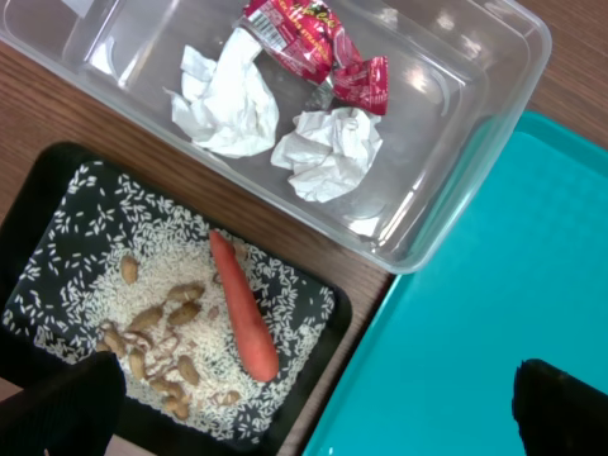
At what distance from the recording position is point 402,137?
0.351 metres

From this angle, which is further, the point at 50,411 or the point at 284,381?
the point at 284,381

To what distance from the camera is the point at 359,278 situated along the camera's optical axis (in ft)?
1.179

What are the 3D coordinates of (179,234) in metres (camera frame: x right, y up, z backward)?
(-0.105, -0.006, -0.353)

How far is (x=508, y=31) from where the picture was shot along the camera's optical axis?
26.2 centimetres

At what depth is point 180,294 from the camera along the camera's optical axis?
0.353 meters

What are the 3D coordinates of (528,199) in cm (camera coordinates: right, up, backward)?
(19.9, 2.5, -35.5)

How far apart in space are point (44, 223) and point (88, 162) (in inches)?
2.45

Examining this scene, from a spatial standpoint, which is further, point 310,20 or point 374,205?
point 374,205

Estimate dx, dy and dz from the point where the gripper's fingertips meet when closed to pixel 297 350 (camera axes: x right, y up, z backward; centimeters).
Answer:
(-0.9, -7.2, -26.4)

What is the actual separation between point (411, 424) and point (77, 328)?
302 mm

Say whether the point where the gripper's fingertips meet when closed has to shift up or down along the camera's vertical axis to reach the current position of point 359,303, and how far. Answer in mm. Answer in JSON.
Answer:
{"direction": "down", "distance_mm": 32}

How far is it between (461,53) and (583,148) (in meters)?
0.136

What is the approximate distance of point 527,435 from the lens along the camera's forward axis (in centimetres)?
8.8

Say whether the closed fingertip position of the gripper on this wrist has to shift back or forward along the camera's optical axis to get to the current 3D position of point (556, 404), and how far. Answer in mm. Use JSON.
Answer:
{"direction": "back", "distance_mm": 18}

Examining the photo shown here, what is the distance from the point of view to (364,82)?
30.7 centimetres

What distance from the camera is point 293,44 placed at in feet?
1.034

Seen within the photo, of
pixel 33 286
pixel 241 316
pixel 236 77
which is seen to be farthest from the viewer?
pixel 33 286

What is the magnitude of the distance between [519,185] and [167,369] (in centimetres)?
34.4

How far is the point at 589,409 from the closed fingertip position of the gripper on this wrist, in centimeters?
5.4

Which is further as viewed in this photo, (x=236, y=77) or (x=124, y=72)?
(x=124, y=72)

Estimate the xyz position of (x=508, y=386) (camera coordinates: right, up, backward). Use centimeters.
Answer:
(18.5, -14.4, -36.2)

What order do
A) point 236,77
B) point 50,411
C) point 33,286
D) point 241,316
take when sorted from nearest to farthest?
point 50,411
point 236,77
point 241,316
point 33,286

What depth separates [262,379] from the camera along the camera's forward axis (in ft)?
1.105

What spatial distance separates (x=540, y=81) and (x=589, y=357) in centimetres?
25.3

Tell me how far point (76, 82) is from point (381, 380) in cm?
32.6

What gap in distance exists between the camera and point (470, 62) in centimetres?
33.2
